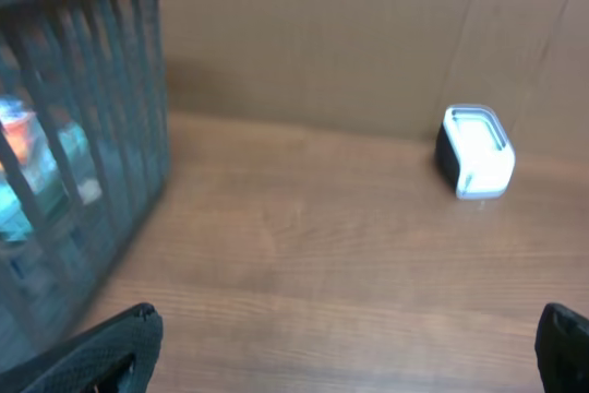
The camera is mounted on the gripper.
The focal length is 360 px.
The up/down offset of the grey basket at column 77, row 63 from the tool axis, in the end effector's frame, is 4.8 cm up.
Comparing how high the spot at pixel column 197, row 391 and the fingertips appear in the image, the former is lower.
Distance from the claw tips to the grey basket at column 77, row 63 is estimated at 27.0 cm.
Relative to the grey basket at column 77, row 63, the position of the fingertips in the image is lower.
